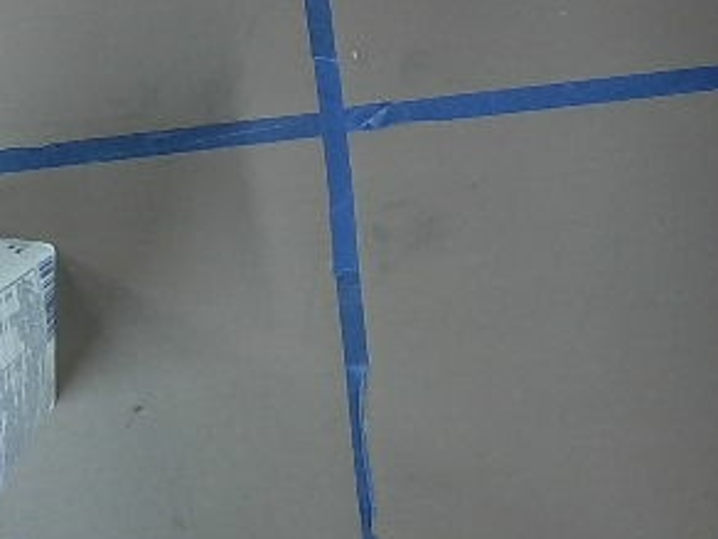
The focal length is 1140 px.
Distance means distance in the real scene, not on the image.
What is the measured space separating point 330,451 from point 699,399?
0.512ft

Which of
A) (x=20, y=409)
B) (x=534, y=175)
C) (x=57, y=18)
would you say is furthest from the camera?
(x=534, y=175)

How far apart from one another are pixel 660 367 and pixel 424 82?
0.511 feet

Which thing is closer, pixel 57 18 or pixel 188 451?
pixel 57 18

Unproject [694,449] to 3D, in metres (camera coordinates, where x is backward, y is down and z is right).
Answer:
(-0.503, 0.075, 0.141)

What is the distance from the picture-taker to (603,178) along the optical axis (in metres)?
0.476

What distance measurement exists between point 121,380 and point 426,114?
167 millimetres

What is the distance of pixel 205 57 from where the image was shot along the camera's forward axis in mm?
452

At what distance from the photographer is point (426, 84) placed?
1.515 feet

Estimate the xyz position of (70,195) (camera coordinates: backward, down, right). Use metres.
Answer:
(-0.460, -0.030, -0.118)

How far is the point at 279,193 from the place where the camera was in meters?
0.466

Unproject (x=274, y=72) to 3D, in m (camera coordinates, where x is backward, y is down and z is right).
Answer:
(-0.456, -0.079, -0.034)

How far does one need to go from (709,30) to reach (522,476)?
0.200 meters

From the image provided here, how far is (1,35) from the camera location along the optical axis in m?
0.444

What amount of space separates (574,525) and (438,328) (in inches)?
4.08

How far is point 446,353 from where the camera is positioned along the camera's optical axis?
486 mm

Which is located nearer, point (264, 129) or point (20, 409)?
point (20, 409)

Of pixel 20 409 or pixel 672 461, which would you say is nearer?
pixel 20 409

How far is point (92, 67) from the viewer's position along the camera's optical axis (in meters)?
0.450

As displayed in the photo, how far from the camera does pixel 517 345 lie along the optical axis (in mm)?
487

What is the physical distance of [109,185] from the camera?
46.0cm

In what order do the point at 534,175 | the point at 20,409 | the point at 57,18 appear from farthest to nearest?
1. the point at 534,175
2. the point at 57,18
3. the point at 20,409

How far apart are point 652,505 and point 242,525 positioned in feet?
0.571
